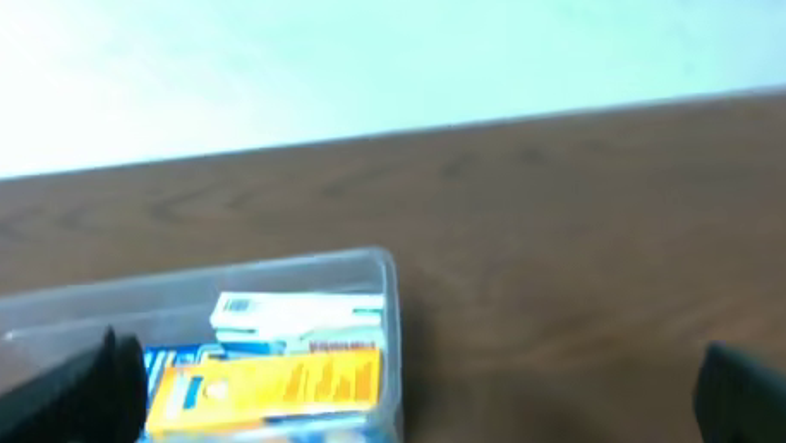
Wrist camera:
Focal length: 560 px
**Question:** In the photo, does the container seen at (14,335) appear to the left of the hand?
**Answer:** yes

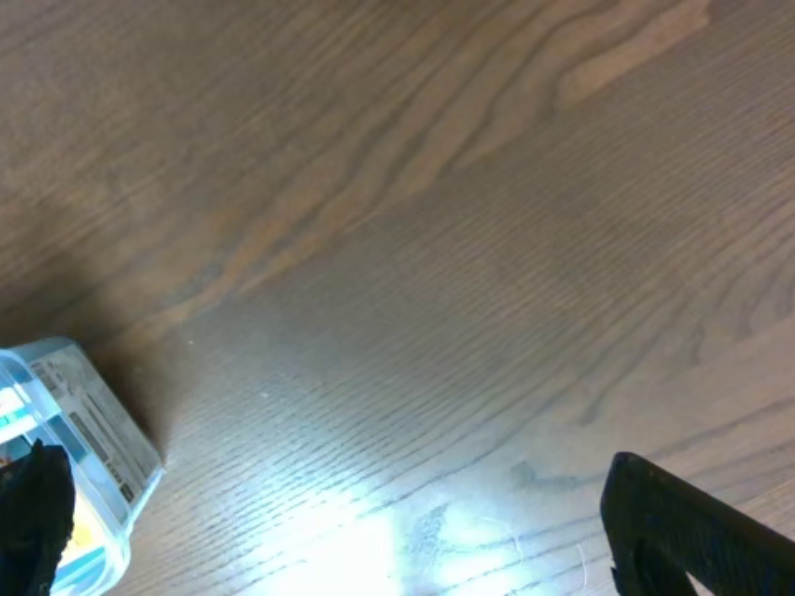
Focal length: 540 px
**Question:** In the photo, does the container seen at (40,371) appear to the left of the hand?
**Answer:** yes

